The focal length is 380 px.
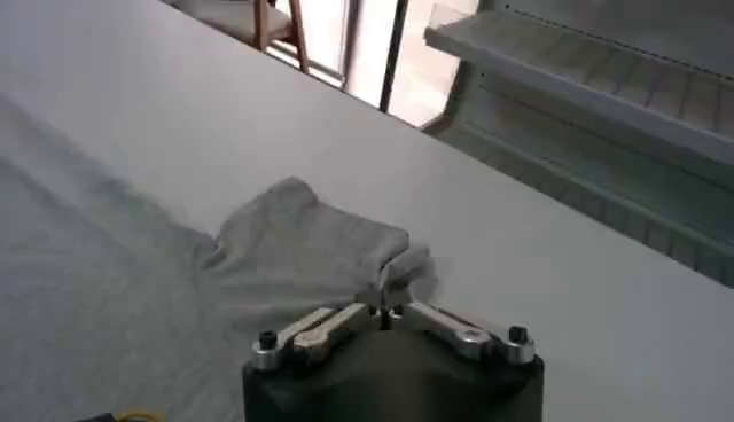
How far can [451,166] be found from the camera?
1.014ft

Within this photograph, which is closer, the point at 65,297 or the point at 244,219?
the point at 65,297

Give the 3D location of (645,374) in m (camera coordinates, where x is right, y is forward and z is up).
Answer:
(0.146, 0.200, -0.083)

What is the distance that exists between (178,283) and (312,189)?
10.6cm

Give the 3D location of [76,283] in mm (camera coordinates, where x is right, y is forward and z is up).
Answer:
(-152, 194, -34)

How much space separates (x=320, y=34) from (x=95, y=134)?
1.787m

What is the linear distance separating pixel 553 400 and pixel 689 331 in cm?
11.1

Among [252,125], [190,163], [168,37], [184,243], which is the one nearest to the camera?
[184,243]

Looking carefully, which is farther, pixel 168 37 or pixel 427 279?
pixel 168 37

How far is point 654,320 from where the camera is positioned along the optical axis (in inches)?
8.88

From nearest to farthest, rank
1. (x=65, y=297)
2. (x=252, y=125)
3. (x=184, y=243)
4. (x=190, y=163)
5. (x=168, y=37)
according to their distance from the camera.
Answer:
(x=65, y=297) → (x=184, y=243) → (x=190, y=163) → (x=252, y=125) → (x=168, y=37)

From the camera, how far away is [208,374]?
171mm

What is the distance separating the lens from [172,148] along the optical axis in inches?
11.08

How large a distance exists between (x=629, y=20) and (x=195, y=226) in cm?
101.5

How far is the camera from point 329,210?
255mm

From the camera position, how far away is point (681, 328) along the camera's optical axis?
224 millimetres

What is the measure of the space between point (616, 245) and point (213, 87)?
360 millimetres

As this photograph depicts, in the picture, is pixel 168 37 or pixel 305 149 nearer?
pixel 305 149

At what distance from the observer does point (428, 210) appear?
0.268 m

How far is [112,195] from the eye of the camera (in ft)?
0.789

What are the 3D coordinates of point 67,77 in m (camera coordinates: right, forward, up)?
(-0.270, 0.333, 0.125)

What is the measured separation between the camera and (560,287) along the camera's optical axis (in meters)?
0.235

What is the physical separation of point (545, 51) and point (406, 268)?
69.7cm
